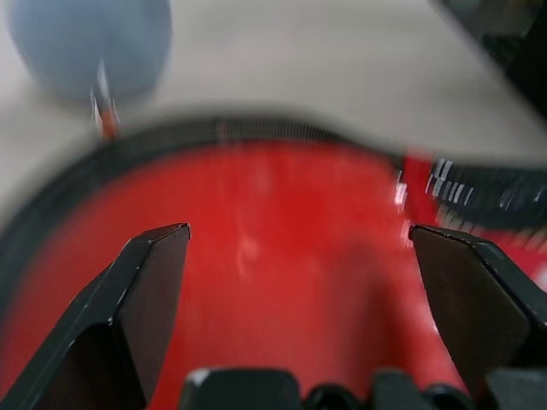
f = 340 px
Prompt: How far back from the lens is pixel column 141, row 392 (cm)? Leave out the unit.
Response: 6.5

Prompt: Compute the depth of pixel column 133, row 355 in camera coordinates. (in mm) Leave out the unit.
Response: 62

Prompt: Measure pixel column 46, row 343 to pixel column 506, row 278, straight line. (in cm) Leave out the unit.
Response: 8.5

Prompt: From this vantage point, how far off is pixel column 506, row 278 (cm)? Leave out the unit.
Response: 6.6

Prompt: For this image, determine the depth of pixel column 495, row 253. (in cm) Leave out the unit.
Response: 7.3

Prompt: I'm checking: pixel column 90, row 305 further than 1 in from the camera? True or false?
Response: true

